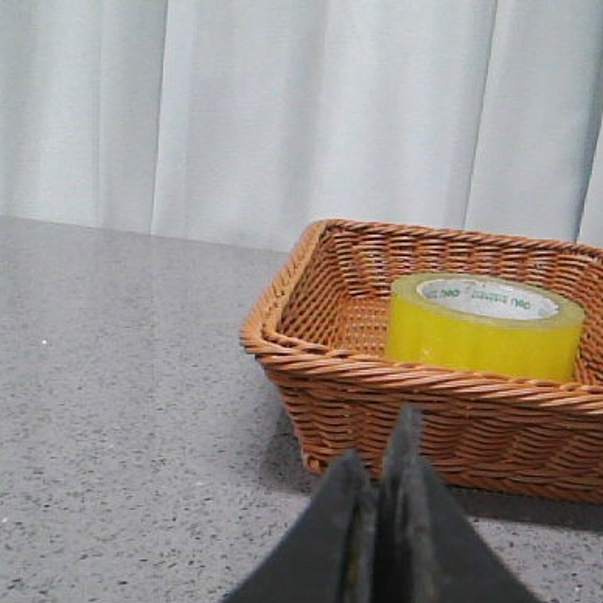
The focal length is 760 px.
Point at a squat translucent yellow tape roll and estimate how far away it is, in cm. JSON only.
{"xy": [471, 322], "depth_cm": 38.9}
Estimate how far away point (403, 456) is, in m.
0.115
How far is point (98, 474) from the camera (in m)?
0.327
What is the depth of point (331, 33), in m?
0.719
